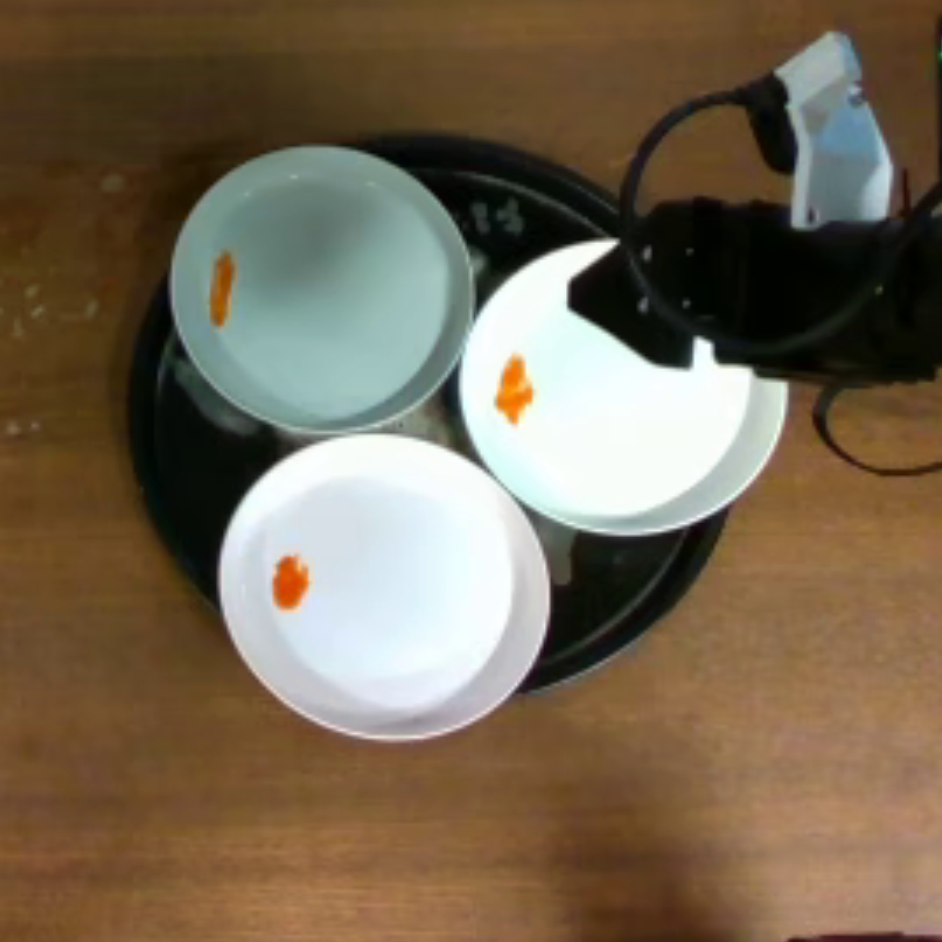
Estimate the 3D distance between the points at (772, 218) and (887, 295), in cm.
5.5
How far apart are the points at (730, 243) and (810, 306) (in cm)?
3.9
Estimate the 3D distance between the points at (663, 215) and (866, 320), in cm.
8.7
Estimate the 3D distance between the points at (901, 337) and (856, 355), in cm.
2.6
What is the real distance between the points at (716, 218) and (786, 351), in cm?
5.9
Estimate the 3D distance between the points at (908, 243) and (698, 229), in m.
0.077
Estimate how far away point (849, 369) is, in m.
0.647
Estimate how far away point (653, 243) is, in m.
0.651
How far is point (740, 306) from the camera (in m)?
0.613
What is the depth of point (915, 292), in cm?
58.2
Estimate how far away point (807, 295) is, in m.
0.615
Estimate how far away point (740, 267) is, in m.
0.614
